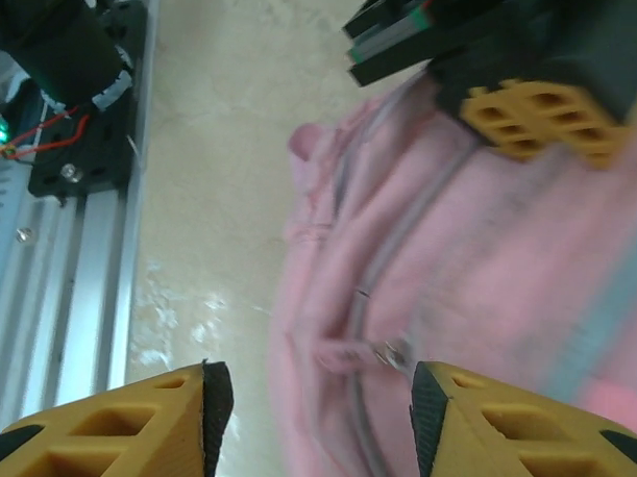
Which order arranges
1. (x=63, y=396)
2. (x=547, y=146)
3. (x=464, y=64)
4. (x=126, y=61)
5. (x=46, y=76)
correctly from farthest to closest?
(x=126, y=61), (x=46, y=76), (x=63, y=396), (x=547, y=146), (x=464, y=64)

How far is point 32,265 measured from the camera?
263 millimetres

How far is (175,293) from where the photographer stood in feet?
0.795

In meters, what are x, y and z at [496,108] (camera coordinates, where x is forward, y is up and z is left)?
(0.144, 0.046, -0.063)

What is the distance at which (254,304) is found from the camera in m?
0.233

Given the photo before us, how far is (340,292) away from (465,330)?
0.049m

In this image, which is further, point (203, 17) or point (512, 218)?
point (203, 17)

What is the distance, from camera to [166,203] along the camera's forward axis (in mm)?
272

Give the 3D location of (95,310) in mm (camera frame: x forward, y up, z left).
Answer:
(243, -43, 133)

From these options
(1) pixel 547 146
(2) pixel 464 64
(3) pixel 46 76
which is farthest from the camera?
(3) pixel 46 76

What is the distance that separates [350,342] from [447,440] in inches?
3.33

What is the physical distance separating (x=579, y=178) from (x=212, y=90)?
0.258 m

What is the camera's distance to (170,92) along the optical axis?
12.52 inches

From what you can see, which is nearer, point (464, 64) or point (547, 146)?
point (464, 64)

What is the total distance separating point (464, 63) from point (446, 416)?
105 millimetres

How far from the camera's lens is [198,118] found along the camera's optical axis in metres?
0.302

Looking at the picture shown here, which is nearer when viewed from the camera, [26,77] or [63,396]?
[63,396]

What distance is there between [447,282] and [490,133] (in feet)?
0.190

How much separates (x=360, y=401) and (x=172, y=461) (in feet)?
0.335

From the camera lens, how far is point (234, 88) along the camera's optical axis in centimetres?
31.1

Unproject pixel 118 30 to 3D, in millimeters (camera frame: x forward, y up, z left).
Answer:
(345, 178, 171)

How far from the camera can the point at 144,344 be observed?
23.1 cm

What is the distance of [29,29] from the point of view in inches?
9.40
